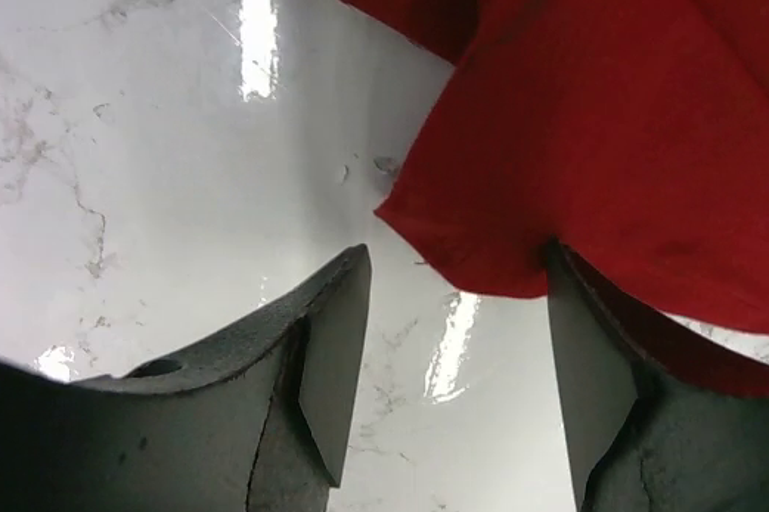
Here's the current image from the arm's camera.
Determine whether the gripper is lined up with the red cloth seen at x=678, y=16 to a tolerance of 5 centimeters.
A: No
B: Yes
Answer: A
Compute the depth of the red cloth in camera coordinates.
A: 44 centimeters
B: 13 centimeters
C: 19 centimeters
D: 29 centimeters
Answer: B
